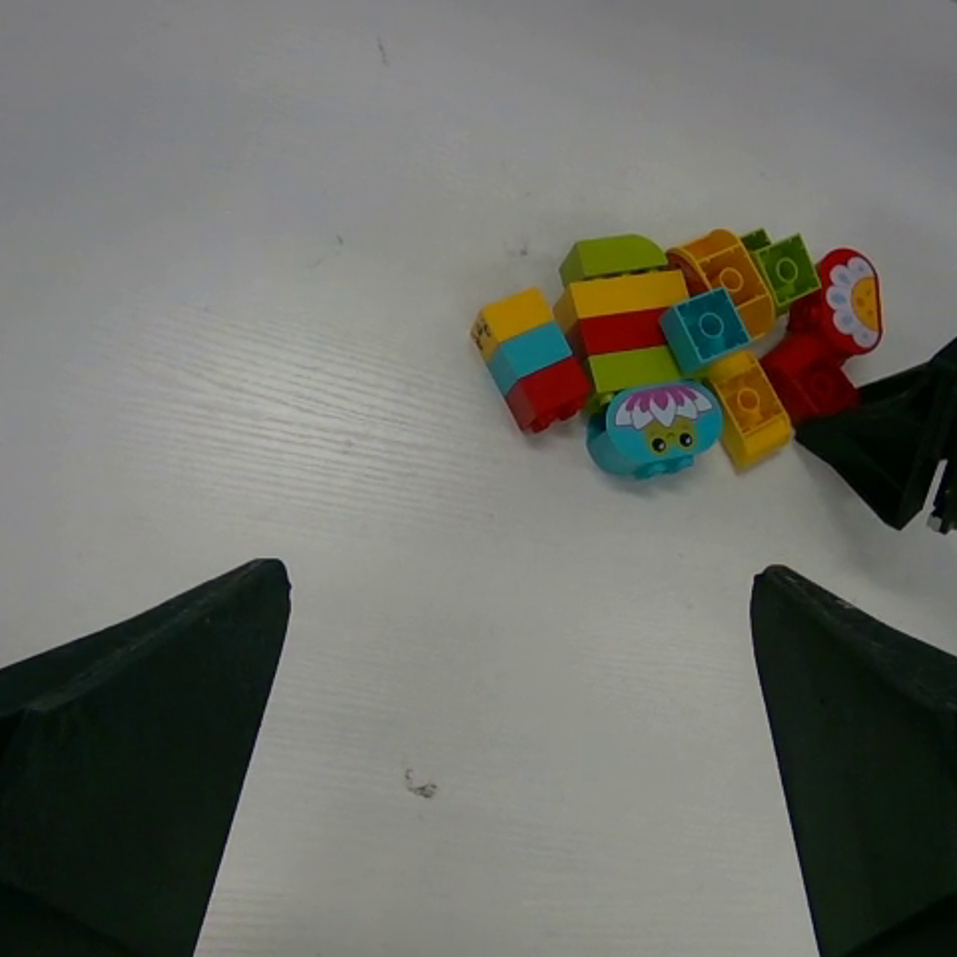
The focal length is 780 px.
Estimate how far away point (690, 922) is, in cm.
36.5
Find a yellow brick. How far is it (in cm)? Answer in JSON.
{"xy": [513, 318], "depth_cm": 36.9}
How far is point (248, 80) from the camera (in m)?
0.390
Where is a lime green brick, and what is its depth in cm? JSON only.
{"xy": [601, 258], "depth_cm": 38.5}
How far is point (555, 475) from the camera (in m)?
0.392
